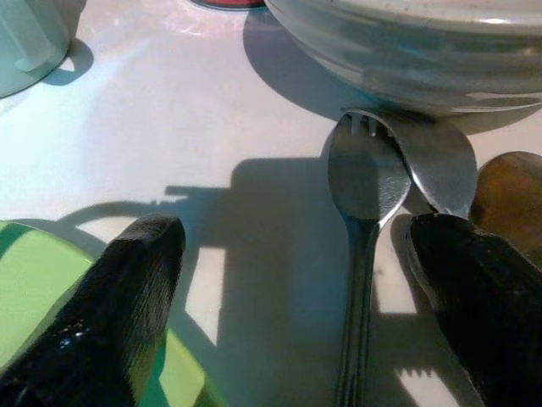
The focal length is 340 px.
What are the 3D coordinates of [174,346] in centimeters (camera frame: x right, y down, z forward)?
(-2.6, 4.0, 9.2)

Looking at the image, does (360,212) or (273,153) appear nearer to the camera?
(360,212)

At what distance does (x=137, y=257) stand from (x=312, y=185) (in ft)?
0.223

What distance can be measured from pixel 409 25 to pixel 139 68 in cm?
13.2

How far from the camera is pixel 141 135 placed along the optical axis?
143mm

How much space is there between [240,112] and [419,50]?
0.264 ft

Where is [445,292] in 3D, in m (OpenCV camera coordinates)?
(0.042, 0.022, 0.082)

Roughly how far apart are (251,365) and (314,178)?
0.065 m

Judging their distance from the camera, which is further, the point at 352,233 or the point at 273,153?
the point at 273,153

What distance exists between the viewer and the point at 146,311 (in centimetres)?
7.3

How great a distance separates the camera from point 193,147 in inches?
5.41

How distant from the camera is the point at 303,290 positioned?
105 mm

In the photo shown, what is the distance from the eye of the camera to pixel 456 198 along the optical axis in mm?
103

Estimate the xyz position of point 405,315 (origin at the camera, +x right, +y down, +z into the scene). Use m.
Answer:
(0.039, 0.033, 0.098)

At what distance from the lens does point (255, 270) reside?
11.1 cm

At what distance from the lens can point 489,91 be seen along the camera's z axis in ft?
0.290

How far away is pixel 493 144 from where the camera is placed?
118mm

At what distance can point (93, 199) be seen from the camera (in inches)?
5.05

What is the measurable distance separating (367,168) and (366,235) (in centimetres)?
2.3

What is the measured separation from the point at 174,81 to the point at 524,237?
147 mm

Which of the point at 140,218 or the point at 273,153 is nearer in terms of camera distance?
the point at 140,218
